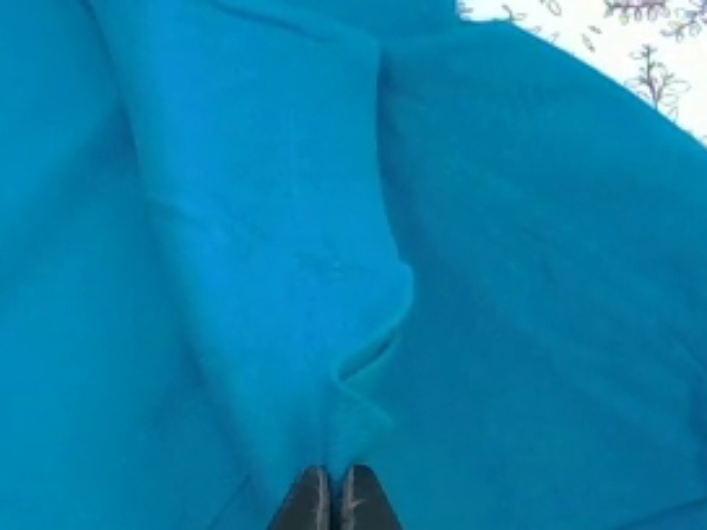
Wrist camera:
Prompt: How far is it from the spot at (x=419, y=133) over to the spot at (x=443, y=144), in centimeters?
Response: 0.6 cm.

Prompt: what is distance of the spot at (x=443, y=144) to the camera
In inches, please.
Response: 10.1 in.

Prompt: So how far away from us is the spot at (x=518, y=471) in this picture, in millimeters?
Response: 242 mm.

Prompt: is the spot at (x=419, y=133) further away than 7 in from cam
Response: Yes.

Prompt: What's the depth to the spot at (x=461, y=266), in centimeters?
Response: 25.4 cm.

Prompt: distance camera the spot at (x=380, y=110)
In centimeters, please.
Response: 25.8 cm.

